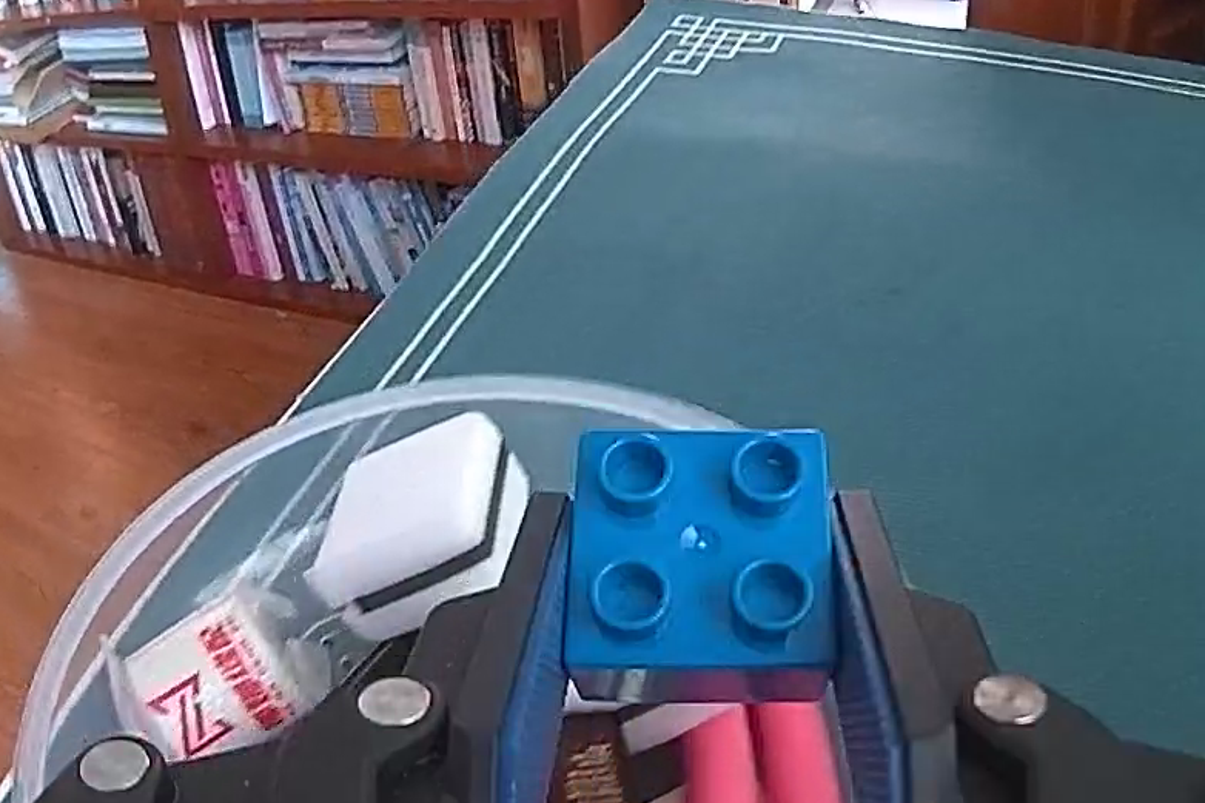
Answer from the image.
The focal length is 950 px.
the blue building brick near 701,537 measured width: 3.0 centimetres
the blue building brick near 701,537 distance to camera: 10.6 centimetres
